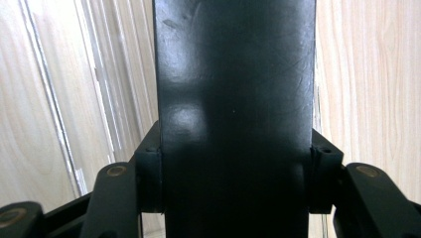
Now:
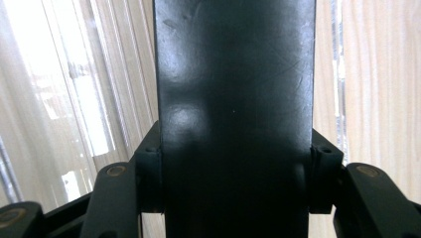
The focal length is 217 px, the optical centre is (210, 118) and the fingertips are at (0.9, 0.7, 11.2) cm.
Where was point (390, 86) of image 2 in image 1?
[367, 93]
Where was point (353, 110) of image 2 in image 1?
[336, 114]
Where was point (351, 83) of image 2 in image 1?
[333, 90]
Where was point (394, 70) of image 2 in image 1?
[370, 80]
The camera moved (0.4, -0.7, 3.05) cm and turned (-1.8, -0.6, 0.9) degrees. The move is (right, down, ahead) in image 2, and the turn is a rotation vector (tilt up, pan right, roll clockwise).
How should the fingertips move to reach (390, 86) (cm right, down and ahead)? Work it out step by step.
Match in image 1: (367, 93)
Lens distortion: small
With the camera's turn undone = (367, 93) rotated by (1.8, 0.6, -0.9) degrees = (371, 83)
Shift in x = 371 - 390 = -19 px
Pixels from centre = 371 - 210 = 161 px
Depth = (focal length * move right - pixels from centre * move ahead) / shift = (217 * 0.4 - 161 * 3.05) / (-19) = (86.8 - 491.05) / (-19) = -404.25 / (-19) = 21.3 cm
Right of the camera ~ 18.0 cm
Down from the camera ~ -3.2 cm
Offset = (right, down, depth) - fingertips = (18.0, -3.2, 21.3) - (0.9, 0.7, 11.2) = (17.1, -3.9, 10.1) cm
Would closing now pinch that exact spot? no
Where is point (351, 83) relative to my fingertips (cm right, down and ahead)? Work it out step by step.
Match in image 1: (333, 90)
Lens distortion: small
With the camera's turn undone = (333, 90) rotated by (1.8, 0.6, -0.9) degrees = (336, 81)
Shift in x = 336 - 351 = -15 px
Pixels from centre = 336 - 210 = 126 px
Depth = (focal length * move right - pixels from centre * move ahead) / shift = (217 * 0.4 - 126 * 3.05) / (-15) = (86.8 - 384.3) / (-15) = -297.5 / (-15) = 19.8 cm
Right of the camera ~ 13.1 cm
Down from the camera ~ -3.2 cm
Offset = (right, down, depth) - fingertips = (13.1, -3.2, 19.8) - (0.9, 0.7, 11.2) = (12.2, -3.9, 8.6) cm
Would closing now pinch that exact spot? no
